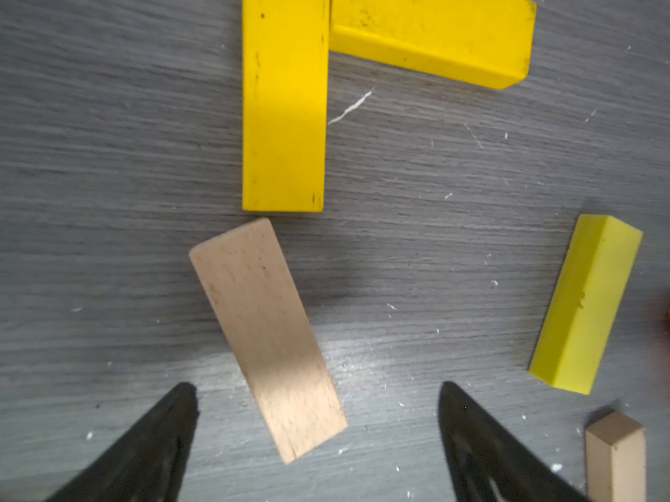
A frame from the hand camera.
<question>how should the end effector move to reach the tan block near [265, 334], relative to itself
Answer in inches.</question>
<answer>left: 0.6, up: 0.7, forward: 0.4</answer>
